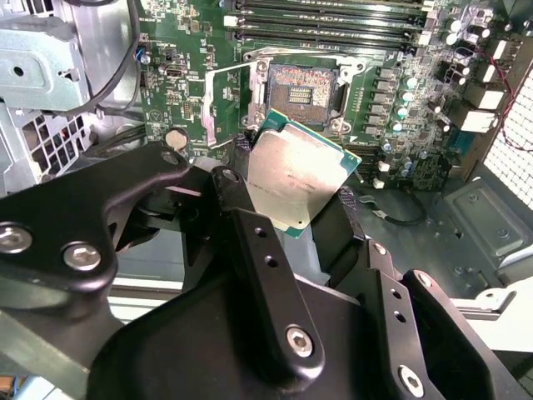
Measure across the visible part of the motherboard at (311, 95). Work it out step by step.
Real span ≈ 30.4 cm
Edge pixels: (142, 95), (505, 95)
Apparent span = 505 - 142 = 363 px
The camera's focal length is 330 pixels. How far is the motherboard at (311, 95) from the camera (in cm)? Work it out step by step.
Distance = focal length * real span / apparent span = 330 * 30.4 / 363 = 27.6 cm
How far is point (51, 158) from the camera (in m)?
0.273
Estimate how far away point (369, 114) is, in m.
0.300
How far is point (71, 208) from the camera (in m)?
0.071
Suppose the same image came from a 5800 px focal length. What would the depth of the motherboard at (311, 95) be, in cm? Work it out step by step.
Distance = focal length * real span / apparent span = 5800 * 30.4 / 363 = 485.7 cm
